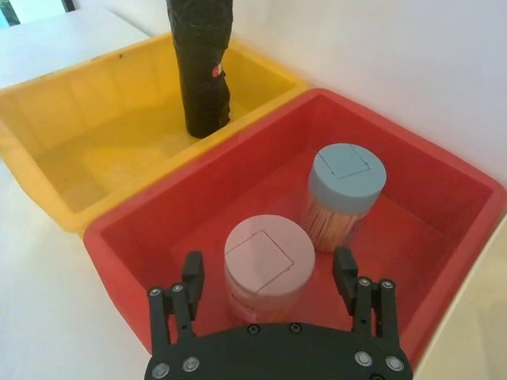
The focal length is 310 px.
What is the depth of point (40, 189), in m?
0.206
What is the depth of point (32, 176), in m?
0.213
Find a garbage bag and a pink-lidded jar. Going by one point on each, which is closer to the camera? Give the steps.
Garbage bag: at (201, 23), depth ≈ 24.0 cm
Pink-lidded jar: at (270, 252), depth ≈ 16.8 cm
Compare the depths: 16.8 < 24.0
Answer: pink-lidded jar
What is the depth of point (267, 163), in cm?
29.3
